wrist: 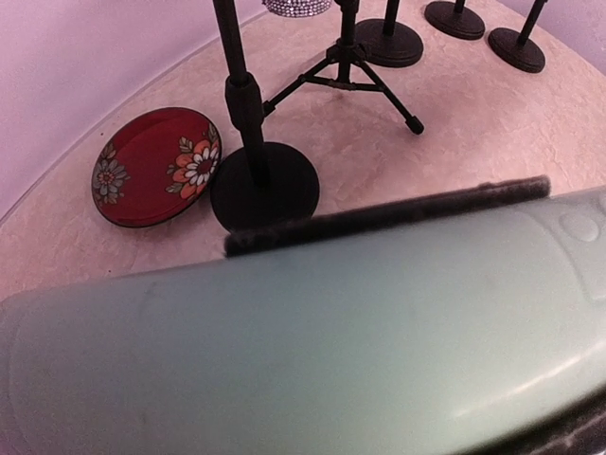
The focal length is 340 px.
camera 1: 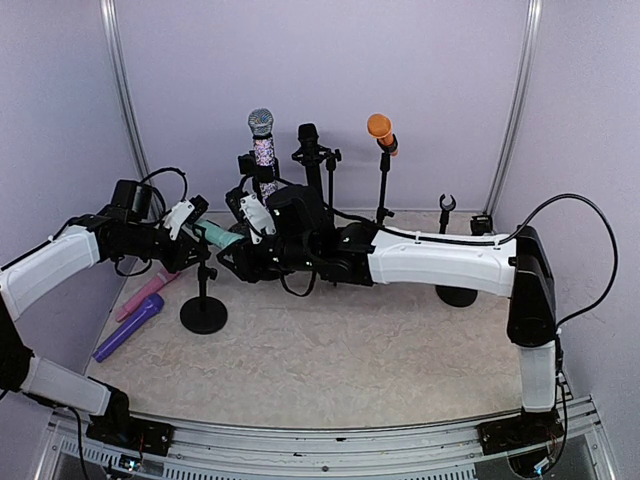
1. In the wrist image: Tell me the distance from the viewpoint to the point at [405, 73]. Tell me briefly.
Somewhere near 411 mm.
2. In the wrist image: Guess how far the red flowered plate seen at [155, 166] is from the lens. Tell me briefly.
Depth: 348 mm.
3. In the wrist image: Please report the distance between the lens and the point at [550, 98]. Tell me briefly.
It's roughly 404 mm from the lens.
